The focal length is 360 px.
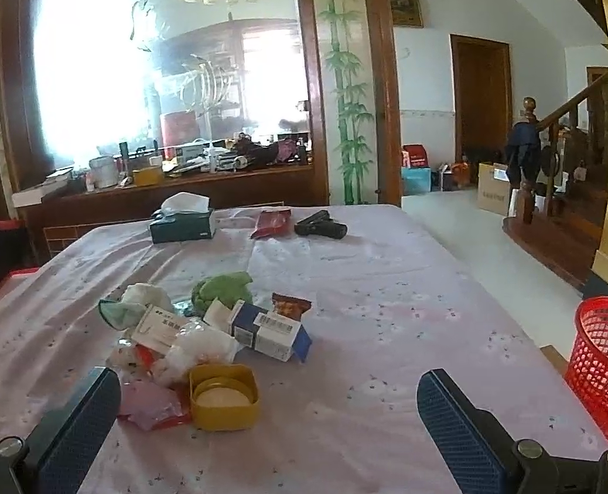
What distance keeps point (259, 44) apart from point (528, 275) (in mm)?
2226

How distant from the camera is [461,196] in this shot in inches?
160.21

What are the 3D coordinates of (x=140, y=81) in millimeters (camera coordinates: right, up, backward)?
(-780, 830, -1502)

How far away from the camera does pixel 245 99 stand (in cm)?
171.5

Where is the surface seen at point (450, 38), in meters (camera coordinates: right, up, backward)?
(2.062, 2.857, -4.049)

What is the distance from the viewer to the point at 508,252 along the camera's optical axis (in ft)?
8.332

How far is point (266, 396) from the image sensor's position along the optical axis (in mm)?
346

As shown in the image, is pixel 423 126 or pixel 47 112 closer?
pixel 47 112

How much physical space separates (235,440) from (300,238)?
0.527 metres

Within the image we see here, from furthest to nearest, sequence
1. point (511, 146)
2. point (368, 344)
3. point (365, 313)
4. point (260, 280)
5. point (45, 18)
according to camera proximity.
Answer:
point (511, 146), point (45, 18), point (260, 280), point (365, 313), point (368, 344)

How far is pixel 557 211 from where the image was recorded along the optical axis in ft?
8.588

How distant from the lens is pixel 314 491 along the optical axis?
0.234 metres

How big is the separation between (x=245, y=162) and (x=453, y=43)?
14.725 ft

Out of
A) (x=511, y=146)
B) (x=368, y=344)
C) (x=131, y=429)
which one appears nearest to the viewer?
(x=131, y=429)

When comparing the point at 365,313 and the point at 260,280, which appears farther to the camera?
the point at 260,280

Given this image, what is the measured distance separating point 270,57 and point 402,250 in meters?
1.412

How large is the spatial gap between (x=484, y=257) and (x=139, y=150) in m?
2.392

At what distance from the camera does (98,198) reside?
3.695 feet

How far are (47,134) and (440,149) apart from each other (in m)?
4.562

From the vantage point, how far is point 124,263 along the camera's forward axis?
27.50 inches

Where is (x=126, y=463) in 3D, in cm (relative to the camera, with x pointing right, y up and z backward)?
(-15.5, -19.3, -25.1)

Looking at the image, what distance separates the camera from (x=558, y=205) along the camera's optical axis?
2630mm

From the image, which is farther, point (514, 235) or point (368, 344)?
point (514, 235)
